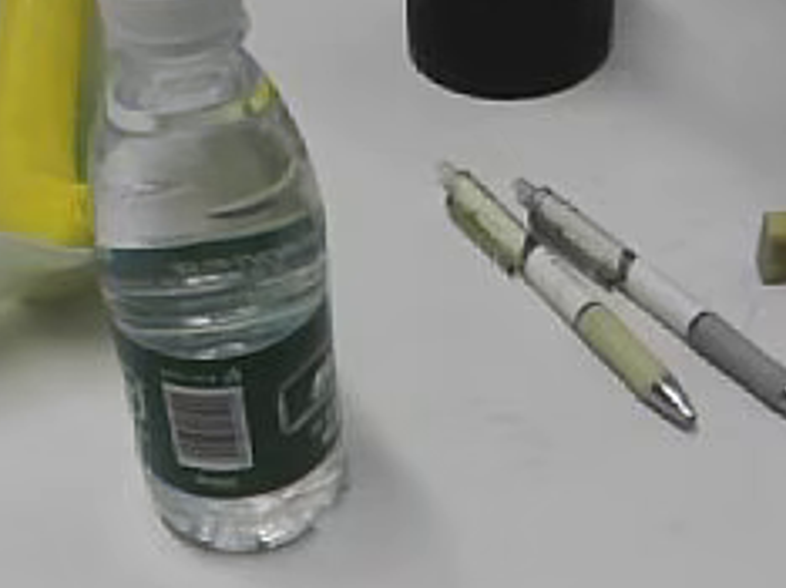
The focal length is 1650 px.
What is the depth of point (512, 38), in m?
0.60
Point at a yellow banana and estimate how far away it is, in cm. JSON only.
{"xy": [31, 193], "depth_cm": 52.2}
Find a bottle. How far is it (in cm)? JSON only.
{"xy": [209, 216], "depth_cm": 38.8}
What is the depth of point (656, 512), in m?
0.47
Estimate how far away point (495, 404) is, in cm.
50.5
